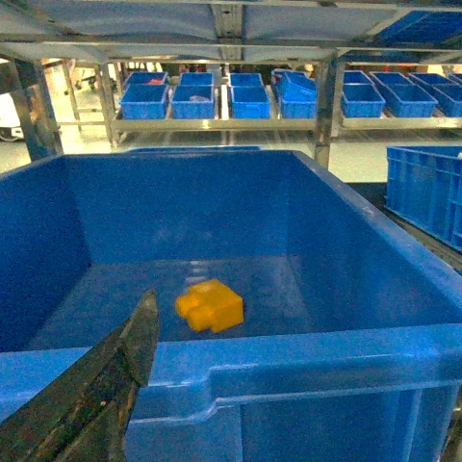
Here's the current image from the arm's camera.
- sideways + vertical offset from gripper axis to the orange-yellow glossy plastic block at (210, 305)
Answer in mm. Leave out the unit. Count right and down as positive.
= [-82, 205]
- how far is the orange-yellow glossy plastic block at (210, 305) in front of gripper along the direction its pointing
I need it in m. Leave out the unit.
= 0.249
